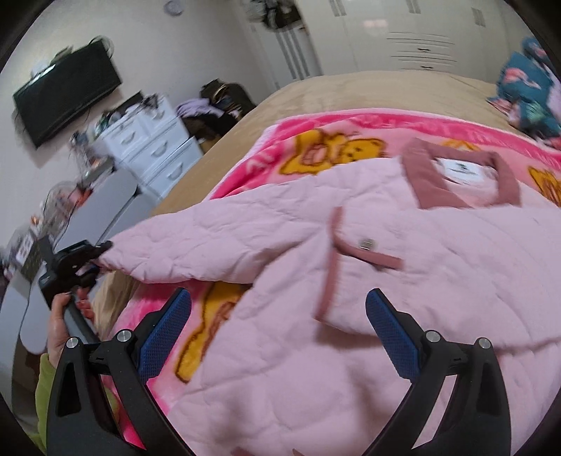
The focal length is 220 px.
Query: Relative to the point at column 373, row 203, how far back does the point at column 208, row 199 sit, in inches? Number only.
Result: 7.2
Query: Range to the point at column 370, row 93, in inches? Number only.
Result: 27.9
Query: Work out how far the point at column 145, row 187 is from the camera's viewpoint. (in inches) Number only.
Result: 42.5
